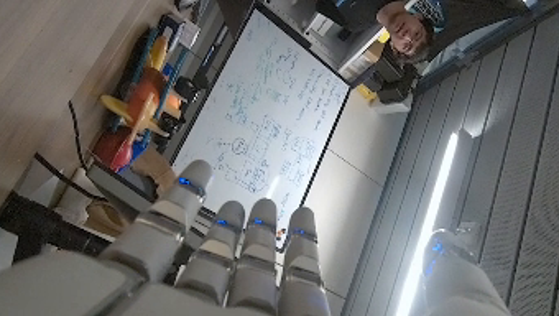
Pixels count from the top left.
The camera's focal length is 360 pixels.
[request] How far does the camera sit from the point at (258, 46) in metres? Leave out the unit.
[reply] 2.23
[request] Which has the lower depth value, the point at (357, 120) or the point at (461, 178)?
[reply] point at (461, 178)
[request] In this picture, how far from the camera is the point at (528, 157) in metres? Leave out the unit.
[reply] 1.68
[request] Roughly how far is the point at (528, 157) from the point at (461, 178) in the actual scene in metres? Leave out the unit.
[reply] 0.37
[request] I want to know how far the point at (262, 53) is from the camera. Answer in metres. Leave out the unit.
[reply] 2.23
